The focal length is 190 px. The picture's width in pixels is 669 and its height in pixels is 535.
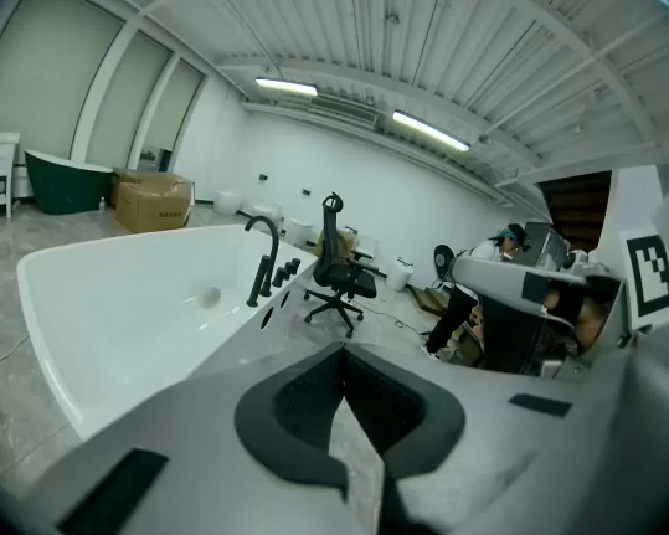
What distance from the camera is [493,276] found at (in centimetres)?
10.6

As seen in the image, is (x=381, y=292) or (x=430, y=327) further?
(x=381, y=292)

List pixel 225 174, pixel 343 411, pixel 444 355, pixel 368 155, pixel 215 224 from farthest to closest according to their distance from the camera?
pixel 225 174 → pixel 368 155 → pixel 215 224 → pixel 444 355 → pixel 343 411

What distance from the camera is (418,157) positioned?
298.3 centimetres

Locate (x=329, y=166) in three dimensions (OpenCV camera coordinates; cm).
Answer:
(-11.8, -209.8, 359.5)

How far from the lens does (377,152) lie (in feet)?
11.02

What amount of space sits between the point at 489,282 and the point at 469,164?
4274 mm

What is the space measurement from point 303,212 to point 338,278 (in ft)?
8.94

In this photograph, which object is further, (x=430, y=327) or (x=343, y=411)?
(x=430, y=327)

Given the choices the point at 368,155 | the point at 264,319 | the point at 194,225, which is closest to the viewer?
the point at 264,319

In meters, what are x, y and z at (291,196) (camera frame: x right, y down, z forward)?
(-0.963, -1.540, 3.887)

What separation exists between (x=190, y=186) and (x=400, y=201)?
11.852 feet

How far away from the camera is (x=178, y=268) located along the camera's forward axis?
949mm

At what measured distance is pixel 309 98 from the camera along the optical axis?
2.93 m

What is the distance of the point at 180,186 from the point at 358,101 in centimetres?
310.7

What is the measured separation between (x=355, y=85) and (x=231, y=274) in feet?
10.41

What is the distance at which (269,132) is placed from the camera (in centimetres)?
359.5

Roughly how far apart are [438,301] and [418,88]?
345.7 cm

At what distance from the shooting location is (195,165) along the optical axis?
3058 mm

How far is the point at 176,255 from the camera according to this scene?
0.92 metres

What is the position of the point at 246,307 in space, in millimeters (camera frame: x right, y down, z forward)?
(-312, 144, 635)

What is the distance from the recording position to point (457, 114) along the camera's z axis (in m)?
1.68

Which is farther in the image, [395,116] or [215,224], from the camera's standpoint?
[215,224]
